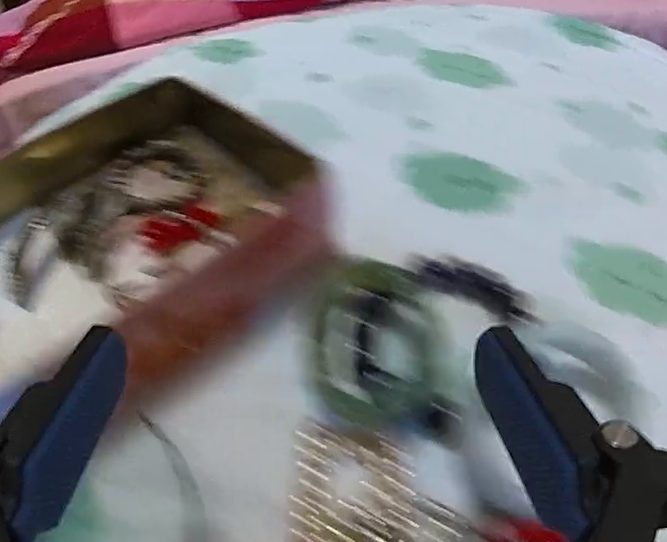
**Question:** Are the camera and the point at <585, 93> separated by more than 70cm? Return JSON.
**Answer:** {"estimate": false}

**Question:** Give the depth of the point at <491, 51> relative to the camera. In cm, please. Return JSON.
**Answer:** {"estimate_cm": 33.7}

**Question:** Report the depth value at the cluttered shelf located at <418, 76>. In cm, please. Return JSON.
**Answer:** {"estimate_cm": null}

